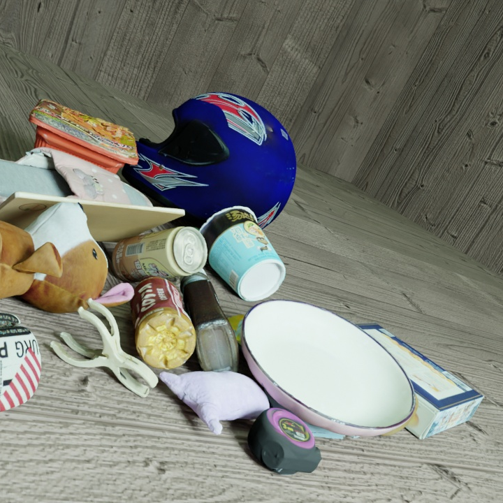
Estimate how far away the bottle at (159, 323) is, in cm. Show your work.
Edges: (157, 277), (169, 369)
True span ≈ 9.8 cm
Span in the image = √((169 - 157)² + (369 - 277)²) = 93 px
Focal length ≈ 640 px
Distance = focal length × true span / span in the image = 640 × 9.8 / 93 = 67.4 cm
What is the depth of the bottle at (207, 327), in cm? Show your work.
Edges: (198, 272), (222, 371)
True span ≈ 11.7 cm
Span in the image = √((222 - 198)² + (371 - 272)²) = 102 px
Distance = focal length × true span / span in the image = 640 × 11.7 / 102 = 73.4 cm
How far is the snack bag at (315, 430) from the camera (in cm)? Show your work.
Edges: (227, 317), (329, 439)
True span ≈ 17.7 cm
Span in the image = √((329 - 227)² + (439 - 317)²) = 159 px
Distance = focal length × true span / span in the image = 640 × 17.7 / 159 = 71.2 cm
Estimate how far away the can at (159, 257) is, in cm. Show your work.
Edges: (111, 268), (207, 247)
True span ≈ 11.9 cm
Span in the image = √((207 - 111)² + (268 - 247)²) = 98 px
Distance = focal length × true span / span in the image = 640 × 11.9 / 98 = 77.7 cm
